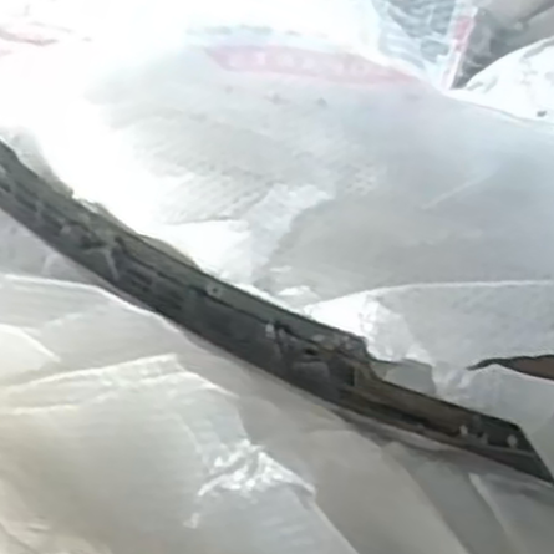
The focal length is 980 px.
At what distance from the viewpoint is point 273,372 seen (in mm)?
812

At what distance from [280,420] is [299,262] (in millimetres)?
150

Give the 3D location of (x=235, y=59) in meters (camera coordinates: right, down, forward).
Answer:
(-0.040, -0.215, 0.972)

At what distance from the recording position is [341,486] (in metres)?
0.742

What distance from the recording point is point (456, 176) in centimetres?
89.6

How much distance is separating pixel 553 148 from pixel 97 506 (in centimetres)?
51.0

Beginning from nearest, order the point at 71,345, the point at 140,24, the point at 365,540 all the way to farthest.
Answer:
1. the point at 365,540
2. the point at 71,345
3. the point at 140,24

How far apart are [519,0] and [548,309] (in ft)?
1.044

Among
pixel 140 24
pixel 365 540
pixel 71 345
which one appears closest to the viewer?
pixel 365 540

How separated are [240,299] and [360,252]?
11.0 cm

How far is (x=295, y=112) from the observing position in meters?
0.935

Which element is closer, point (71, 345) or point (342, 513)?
point (342, 513)

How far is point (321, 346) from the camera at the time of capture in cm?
81.9

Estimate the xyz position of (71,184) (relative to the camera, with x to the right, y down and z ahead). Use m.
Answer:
(-0.189, -0.086, 0.928)

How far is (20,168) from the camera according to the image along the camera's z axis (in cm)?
92.8

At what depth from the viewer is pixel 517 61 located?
0.851 metres

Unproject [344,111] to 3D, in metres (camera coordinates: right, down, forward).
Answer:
(0.065, -0.161, 0.947)

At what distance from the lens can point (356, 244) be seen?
847 millimetres

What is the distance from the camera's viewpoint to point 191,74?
3.063 ft

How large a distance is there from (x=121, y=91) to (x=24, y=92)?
0.295 feet

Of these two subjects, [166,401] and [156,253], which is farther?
[156,253]

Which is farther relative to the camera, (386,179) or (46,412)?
(386,179)

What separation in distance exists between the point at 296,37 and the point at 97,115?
0.710 feet
